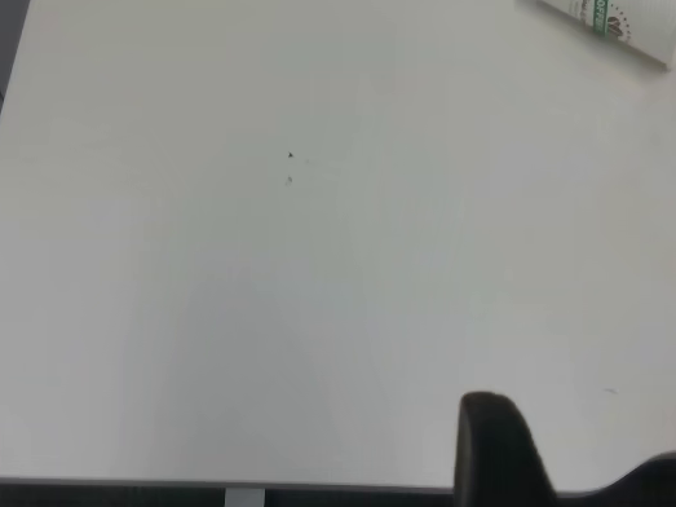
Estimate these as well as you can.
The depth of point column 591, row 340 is 51.1 cm.
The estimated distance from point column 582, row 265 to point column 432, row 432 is 15.6 cm.
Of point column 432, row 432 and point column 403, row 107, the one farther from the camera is point column 403, row 107.
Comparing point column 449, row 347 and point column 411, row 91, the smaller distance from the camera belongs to point column 449, row 347.
